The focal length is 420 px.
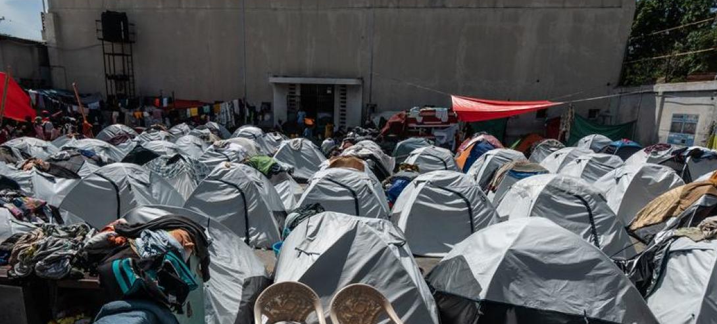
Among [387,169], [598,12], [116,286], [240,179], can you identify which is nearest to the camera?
[116,286]

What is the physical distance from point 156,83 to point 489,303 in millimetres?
22989

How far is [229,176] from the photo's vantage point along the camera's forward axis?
27.0ft

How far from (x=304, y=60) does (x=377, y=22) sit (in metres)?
4.11

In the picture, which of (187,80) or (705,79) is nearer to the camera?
(705,79)

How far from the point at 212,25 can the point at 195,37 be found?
1175mm

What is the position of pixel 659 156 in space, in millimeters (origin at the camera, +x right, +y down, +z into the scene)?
(8273, -127, 12287)

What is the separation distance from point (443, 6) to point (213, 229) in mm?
18544

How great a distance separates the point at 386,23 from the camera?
21420 millimetres

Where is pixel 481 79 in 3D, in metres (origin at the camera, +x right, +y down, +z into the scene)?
(6.03, -4.10, 21.68)

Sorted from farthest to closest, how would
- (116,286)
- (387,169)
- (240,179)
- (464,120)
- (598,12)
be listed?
1. (598,12)
2. (464,120)
3. (387,169)
4. (240,179)
5. (116,286)

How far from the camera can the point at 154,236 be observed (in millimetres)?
3410

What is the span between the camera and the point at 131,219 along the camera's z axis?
512cm

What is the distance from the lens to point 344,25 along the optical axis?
70.7ft

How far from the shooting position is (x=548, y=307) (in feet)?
15.3

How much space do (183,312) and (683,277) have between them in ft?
17.6

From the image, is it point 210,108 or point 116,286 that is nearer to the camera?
point 116,286

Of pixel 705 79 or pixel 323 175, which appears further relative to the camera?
pixel 705 79

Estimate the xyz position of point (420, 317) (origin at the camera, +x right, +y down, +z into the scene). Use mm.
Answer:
(674, 1723, 4686)

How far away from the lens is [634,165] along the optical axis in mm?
10177

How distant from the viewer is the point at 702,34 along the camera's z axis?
2279cm

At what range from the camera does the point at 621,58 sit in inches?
810

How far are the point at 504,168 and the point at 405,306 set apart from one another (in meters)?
6.44
